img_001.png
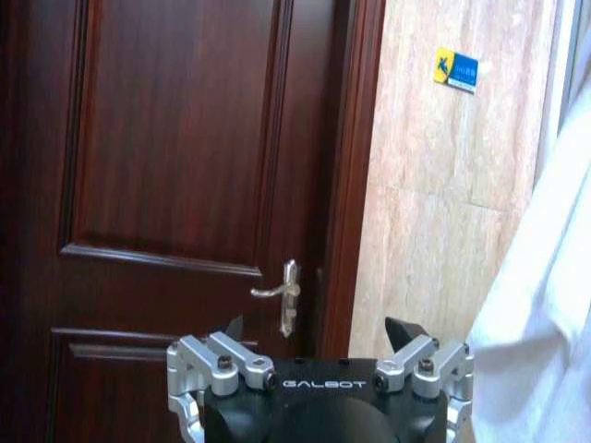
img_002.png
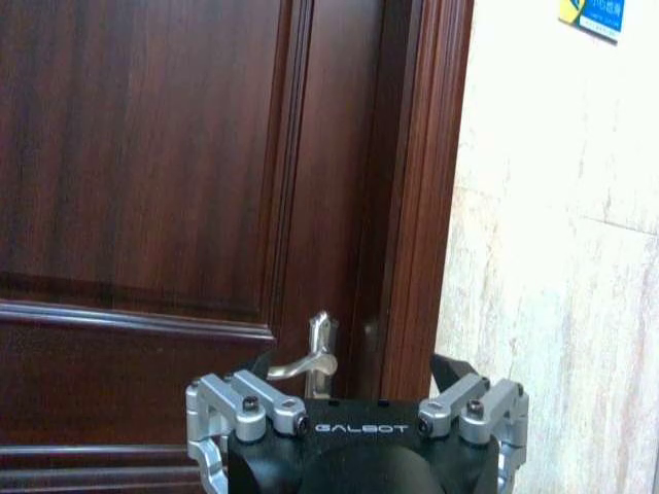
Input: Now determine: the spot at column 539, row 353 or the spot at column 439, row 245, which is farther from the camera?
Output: The spot at column 539, row 353
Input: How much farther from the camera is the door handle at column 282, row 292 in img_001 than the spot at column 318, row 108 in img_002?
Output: 20.2 cm
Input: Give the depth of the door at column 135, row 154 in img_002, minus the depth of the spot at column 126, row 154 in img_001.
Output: -21.5 cm
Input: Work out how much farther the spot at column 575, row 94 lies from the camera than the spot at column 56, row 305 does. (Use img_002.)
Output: Roughly 8.4 cm
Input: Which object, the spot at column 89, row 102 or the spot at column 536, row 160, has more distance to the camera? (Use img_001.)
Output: The spot at column 536, row 160
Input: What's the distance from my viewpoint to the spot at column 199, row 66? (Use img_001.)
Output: Roughly 68.0 cm
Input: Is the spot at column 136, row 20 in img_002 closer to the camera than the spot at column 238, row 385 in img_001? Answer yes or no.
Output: No
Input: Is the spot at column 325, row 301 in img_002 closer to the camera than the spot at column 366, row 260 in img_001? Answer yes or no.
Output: Yes
